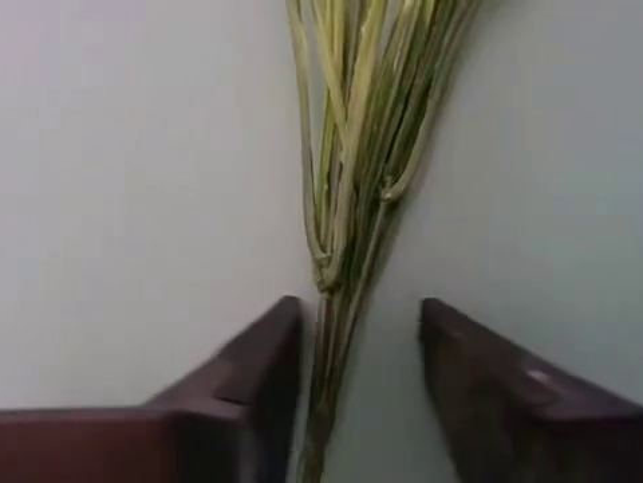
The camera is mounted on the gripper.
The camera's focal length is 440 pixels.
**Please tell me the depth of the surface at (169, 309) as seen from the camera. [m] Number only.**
0.100

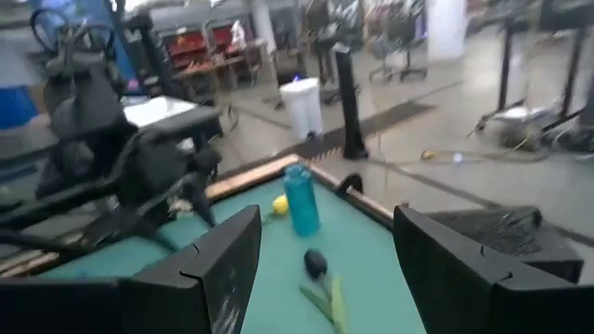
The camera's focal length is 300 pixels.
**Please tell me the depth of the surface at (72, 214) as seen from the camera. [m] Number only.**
0.848

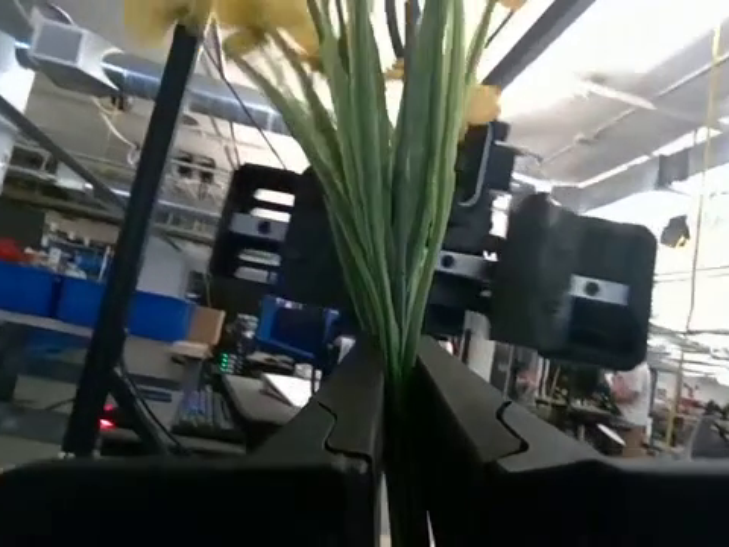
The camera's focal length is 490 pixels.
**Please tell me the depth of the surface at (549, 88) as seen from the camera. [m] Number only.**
3.508

